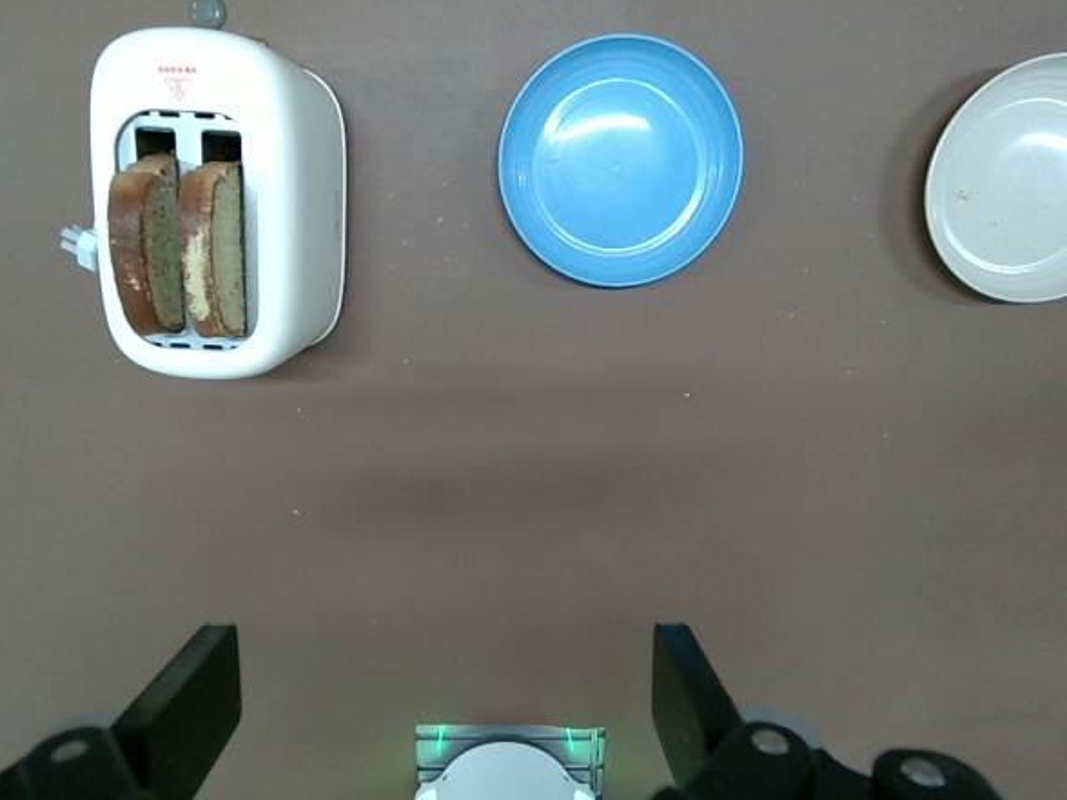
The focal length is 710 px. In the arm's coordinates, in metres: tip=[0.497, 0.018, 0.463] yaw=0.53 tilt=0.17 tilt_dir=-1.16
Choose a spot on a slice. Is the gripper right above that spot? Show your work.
Slice: pixel (209, 191)
Where the gripper would land: (491, 306)
Gap right in the image: about -0.154 m
Gap up in the image: about 0.104 m
Image right, in the arm's axes = (cos(yaw), sin(yaw)) = (cos(0.53), sin(0.53)) = (0.863, 0.506)
Image up, in the arm's axes = (-sin(yaw), cos(yaw)) = (-0.506, 0.863)
Move = gap right * image right + gap up * image up = -0.154 * (0.863, 0.506) + 0.104 * (-0.506, 0.863) = (-0.186, 0.012) m
New position = tip + move = (0.497, 0.018) + (-0.186, 0.012) = (0.311, 0.030) m
Length of the move = sqrt((-0.186)^2 + 0.012^2) = 0.186 m
Lined up (within 0.02 m)? 0.186 >= 0.02, so no
